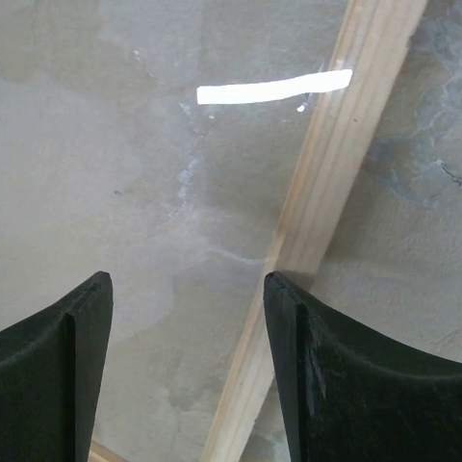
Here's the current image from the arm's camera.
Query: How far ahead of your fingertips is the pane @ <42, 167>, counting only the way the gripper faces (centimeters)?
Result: In the pointing direction, the distance still to close between the jaws and the pane @ <42, 167> is 7.2 cm.
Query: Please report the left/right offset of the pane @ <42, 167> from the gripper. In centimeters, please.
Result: To line the gripper up with the pane @ <42, 167>, it needs to move 7.2 cm to the left.
